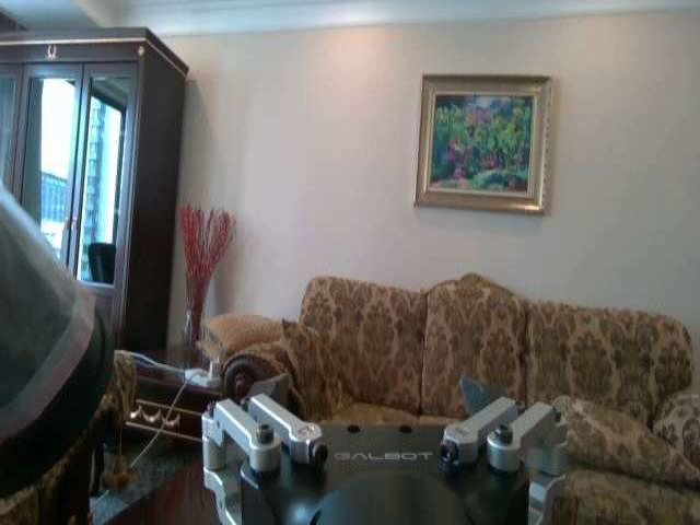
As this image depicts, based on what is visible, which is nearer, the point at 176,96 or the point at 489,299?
the point at 489,299

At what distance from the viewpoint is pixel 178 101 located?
2.62 metres

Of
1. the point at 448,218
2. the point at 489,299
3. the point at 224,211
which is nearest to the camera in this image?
the point at 489,299

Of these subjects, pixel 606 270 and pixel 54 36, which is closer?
pixel 606 270

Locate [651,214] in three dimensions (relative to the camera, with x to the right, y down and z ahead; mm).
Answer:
(1705, -236, 2020)

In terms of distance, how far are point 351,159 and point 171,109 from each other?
1345 millimetres

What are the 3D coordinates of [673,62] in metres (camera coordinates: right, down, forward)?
(1.830, -0.892, 2.026)

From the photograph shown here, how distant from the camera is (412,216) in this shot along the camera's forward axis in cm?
231.0

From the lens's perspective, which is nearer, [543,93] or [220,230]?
[543,93]

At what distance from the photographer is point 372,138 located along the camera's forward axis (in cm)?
238.1

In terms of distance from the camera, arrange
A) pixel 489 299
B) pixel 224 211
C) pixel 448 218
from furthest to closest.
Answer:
pixel 224 211 > pixel 448 218 > pixel 489 299

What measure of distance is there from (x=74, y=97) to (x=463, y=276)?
277.3 centimetres

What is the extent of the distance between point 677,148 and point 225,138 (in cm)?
286.7

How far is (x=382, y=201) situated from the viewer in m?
2.35

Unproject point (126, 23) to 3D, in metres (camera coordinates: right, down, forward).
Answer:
(-1.863, -1.503, 2.847)

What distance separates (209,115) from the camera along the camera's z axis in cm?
264.8

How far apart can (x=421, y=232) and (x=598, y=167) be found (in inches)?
42.23

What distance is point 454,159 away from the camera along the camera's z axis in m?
2.26

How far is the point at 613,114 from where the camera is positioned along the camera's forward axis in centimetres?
208.2

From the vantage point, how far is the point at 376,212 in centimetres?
235.7

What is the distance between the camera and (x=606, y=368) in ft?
5.65

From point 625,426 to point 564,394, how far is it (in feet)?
1.03

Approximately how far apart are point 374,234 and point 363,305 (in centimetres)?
46.1
